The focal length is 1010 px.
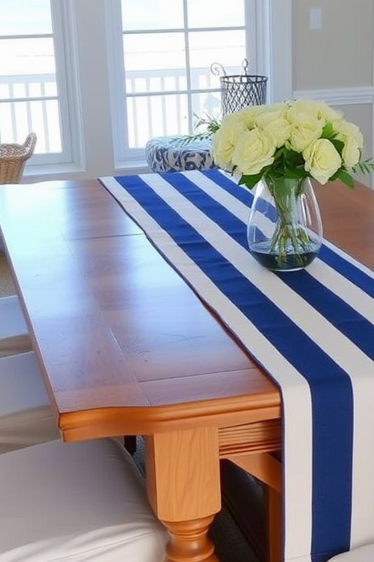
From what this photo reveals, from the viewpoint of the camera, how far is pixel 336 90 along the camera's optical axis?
5.44 meters

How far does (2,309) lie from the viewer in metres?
3.06

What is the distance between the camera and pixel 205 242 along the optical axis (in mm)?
2535

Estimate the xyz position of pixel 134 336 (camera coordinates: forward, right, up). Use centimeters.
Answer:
(192, -10, -10)

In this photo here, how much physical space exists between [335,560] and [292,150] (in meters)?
0.81

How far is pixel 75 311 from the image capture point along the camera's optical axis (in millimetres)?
2070

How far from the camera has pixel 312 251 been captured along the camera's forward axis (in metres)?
2.25

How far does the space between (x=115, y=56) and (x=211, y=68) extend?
0.52m

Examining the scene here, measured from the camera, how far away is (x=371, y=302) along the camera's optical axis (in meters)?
2.05

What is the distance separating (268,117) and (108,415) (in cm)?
76

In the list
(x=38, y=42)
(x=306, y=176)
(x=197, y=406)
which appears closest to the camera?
(x=197, y=406)

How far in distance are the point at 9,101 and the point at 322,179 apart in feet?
11.8

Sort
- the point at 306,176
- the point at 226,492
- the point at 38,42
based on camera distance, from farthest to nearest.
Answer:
the point at 38,42 → the point at 226,492 → the point at 306,176

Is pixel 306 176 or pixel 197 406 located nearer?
pixel 197 406

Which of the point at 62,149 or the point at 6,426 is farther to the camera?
the point at 62,149

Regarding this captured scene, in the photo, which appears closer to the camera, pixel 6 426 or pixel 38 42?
pixel 6 426

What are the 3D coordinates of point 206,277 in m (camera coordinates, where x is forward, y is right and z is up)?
(2.24, 0.04, 0.01)

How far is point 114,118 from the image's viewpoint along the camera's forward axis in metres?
5.41

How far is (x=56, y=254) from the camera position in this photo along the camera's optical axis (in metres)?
2.49

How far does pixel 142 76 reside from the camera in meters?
5.42

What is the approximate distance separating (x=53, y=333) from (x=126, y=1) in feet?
12.1

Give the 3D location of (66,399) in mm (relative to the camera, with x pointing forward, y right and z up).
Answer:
(1636, -193, -190)

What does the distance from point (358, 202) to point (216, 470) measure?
4.84 ft
